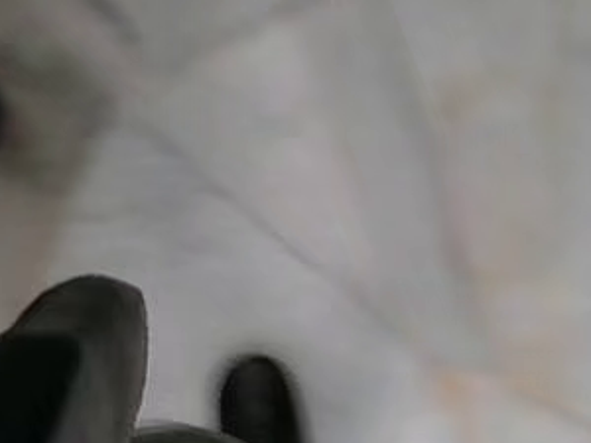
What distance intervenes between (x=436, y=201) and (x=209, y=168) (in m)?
0.181

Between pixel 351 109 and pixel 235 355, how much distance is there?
21.7 centimetres

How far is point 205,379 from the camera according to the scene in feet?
2.087

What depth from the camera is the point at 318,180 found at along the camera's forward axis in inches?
24.79

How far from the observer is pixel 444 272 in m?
0.625

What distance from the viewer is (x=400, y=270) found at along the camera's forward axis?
0.627 meters

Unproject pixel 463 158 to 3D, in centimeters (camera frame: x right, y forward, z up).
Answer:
(13.1, 62.5, 4.9)

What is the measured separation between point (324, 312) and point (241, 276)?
2.81 inches

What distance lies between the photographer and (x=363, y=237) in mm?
628

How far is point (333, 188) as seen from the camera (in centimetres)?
62.9

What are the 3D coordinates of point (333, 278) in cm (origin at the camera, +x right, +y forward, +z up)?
(2.9, 62.9, -4.5)

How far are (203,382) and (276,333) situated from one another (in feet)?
0.235

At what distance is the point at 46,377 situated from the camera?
68mm

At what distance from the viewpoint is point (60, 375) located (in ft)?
0.225

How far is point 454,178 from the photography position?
2.052ft

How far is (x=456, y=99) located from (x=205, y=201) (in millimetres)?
213

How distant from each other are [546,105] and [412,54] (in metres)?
0.111

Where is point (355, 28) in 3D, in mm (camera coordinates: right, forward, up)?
(47, 628, 153)
